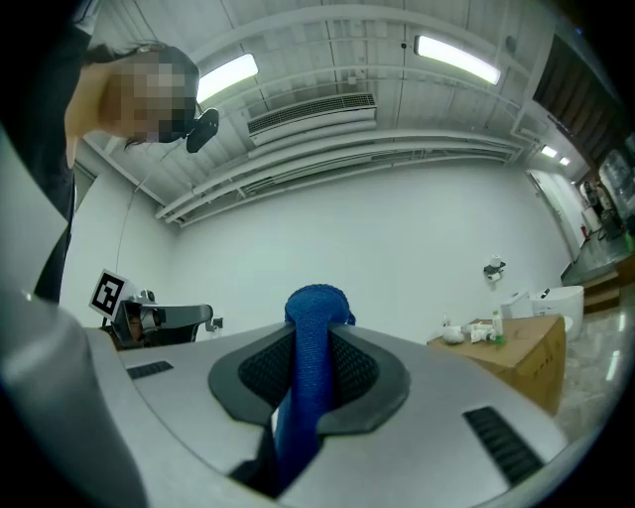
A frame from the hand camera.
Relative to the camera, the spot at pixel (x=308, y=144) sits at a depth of 52 in.
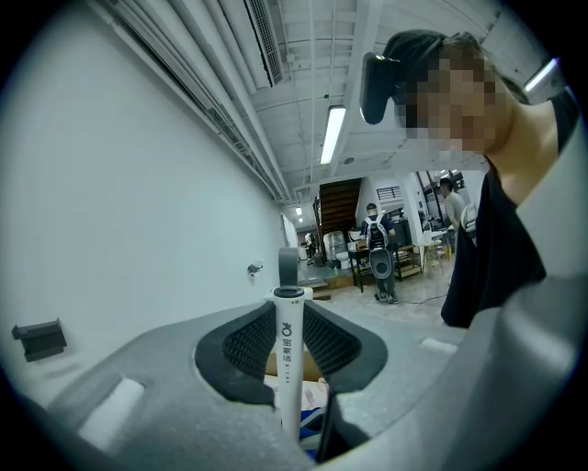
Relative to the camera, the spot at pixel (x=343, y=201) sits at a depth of 161 in.
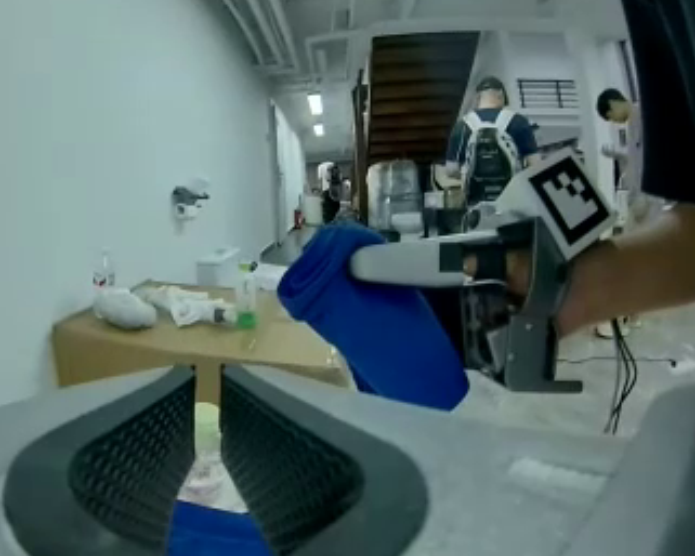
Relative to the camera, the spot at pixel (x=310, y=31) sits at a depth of 120 in.
